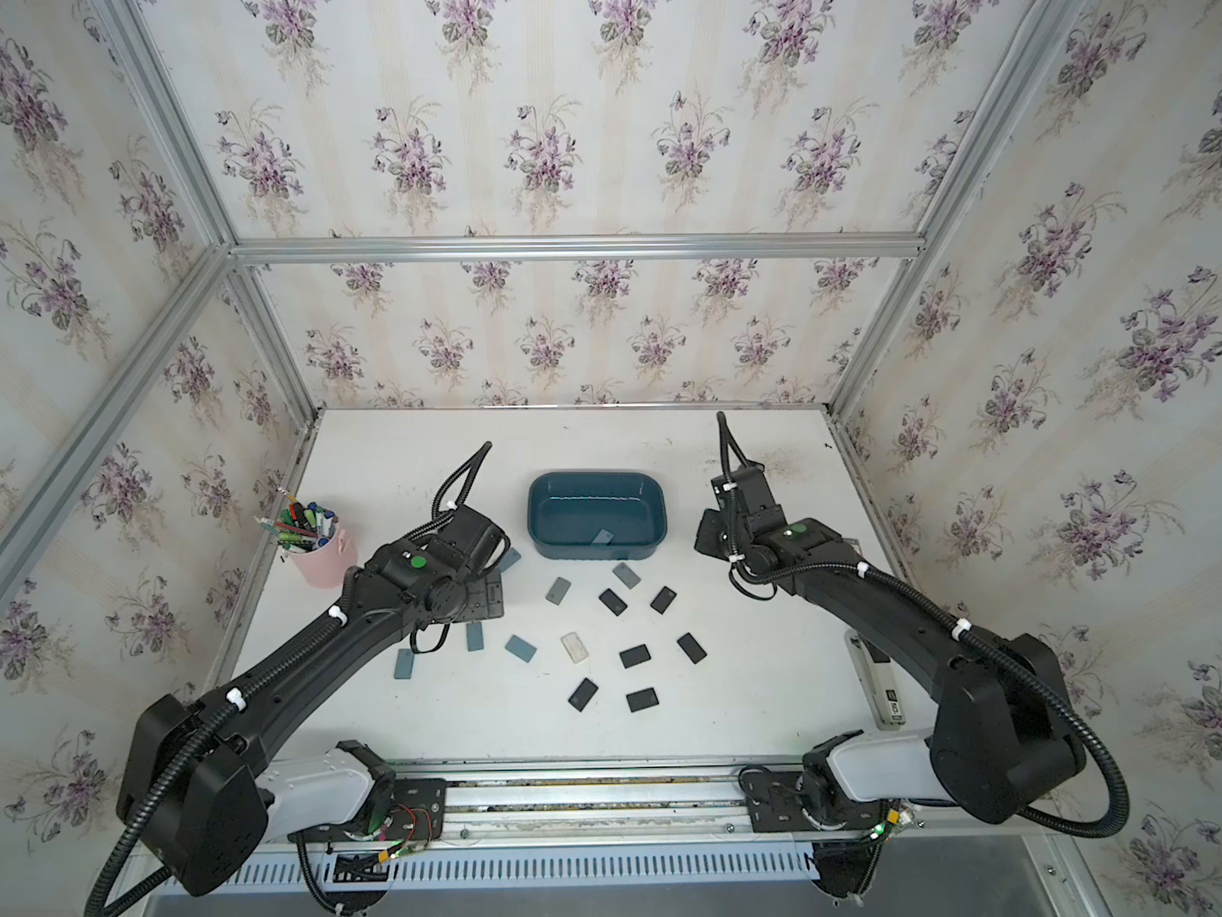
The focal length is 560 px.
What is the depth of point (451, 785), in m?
0.765
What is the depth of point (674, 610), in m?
0.924
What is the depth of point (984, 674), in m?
0.426
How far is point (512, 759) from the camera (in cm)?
80.5
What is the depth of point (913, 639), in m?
0.483
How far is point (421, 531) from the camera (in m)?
0.628
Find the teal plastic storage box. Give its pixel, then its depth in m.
(566, 510), 1.034 m
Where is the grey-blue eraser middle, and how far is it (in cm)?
(522, 649), 88.1 cm
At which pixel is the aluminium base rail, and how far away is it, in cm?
(657, 824), 73.1 cm
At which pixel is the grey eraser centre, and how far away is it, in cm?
(558, 588), 94.8 cm
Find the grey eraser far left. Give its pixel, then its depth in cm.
(405, 659), 86.6 cm
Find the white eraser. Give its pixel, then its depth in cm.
(571, 642), 88.5 cm
